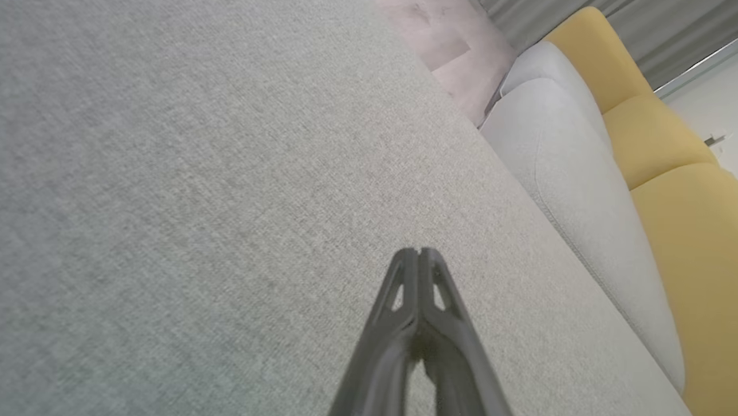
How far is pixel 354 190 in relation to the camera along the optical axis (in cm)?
20.4

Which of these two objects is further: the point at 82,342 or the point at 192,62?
the point at 192,62

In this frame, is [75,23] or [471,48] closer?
[75,23]

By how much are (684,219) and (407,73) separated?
124.5 centimetres

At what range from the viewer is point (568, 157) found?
780mm

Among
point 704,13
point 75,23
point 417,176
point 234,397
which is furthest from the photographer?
point 704,13

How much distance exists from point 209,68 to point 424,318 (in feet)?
0.531

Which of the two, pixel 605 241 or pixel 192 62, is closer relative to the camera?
pixel 192 62

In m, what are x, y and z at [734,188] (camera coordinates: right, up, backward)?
(1.172, 0.069, -1.109)

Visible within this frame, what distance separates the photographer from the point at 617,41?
7.717 feet

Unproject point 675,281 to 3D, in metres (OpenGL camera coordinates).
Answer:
(0.823, -0.196, -0.944)

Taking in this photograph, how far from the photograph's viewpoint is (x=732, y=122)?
6.043 ft

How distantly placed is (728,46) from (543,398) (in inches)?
149.38

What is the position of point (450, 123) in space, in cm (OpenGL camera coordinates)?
(7.3, 7.6, -34.8)

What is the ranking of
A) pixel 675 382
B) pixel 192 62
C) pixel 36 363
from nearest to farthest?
pixel 36 363, pixel 192 62, pixel 675 382

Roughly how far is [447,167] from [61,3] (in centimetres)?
22.1

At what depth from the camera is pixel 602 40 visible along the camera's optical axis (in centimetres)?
232.3

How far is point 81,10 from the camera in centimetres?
16.1

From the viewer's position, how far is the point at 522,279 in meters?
0.274

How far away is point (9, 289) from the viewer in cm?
10.8

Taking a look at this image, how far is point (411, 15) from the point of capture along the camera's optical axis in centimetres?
172.2

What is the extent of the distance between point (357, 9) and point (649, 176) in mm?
1635

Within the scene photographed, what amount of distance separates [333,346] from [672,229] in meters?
1.359
